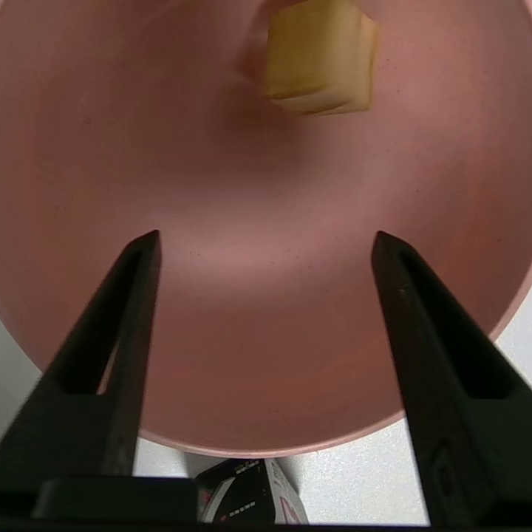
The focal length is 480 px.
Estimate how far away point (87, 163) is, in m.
0.157
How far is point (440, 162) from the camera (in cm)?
15.5
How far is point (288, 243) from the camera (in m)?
0.186
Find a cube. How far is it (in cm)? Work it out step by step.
Pixel: (319, 57)
Edges: (265, 57), (374, 57)
Apparent span = 374 - 265 = 109 px
True span ~ 3.2 cm
Distance = focal length * true span / apparent span = 480 * 3.2 / 109 = 14.1 cm
